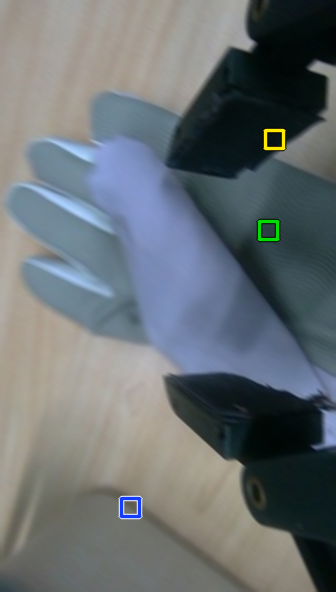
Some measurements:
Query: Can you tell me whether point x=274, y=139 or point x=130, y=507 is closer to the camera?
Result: point x=274, y=139
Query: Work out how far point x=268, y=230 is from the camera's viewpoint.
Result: roughly 126 millimeters
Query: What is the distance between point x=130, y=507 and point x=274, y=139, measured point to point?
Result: roughly 196 millimeters
